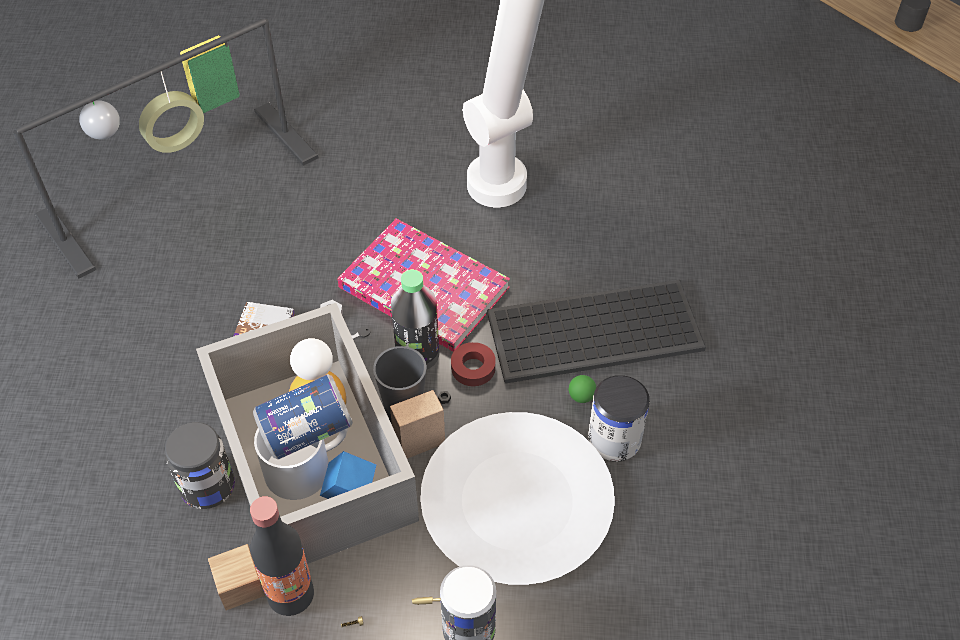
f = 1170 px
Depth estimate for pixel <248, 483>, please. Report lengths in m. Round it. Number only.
1.5
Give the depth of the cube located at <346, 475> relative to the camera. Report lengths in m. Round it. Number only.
1.5
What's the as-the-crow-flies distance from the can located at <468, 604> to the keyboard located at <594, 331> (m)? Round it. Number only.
0.5
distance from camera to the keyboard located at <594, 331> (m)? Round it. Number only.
1.7
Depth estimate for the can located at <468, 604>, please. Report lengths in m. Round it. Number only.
1.4
